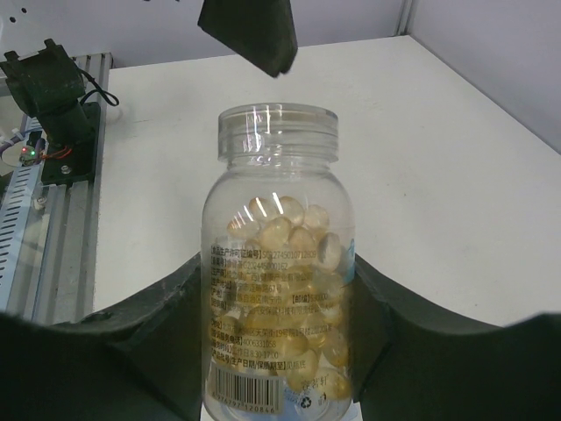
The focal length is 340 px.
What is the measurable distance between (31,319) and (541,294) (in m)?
0.557

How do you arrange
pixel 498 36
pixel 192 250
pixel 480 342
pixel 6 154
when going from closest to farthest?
pixel 480 342
pixel 192 250
pixel 6 154
pixel 498 36

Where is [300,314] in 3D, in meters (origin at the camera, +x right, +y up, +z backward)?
(0.005, -0.027, -0.092)

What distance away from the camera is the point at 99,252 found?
40.5 cm

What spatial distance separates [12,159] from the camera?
51.7cm

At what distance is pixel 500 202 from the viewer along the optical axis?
18.70 inches

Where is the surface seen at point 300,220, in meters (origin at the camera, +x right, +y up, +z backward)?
(0.005, -0.002, -0.093)

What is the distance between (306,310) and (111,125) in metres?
0.588

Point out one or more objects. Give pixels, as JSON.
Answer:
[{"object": "clear plastic bottle", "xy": [279, 290]}]

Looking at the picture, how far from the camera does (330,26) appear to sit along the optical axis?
848 mm

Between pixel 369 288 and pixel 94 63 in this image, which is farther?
pixel 94 63

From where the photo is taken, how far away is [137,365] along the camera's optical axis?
0.207 ft

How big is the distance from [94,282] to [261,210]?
0.361 metres

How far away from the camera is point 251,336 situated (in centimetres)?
9.1

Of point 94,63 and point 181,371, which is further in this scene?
point 94,63

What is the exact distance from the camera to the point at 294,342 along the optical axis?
3.60 inches

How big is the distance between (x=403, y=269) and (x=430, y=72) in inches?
20.52

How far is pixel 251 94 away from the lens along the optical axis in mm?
643
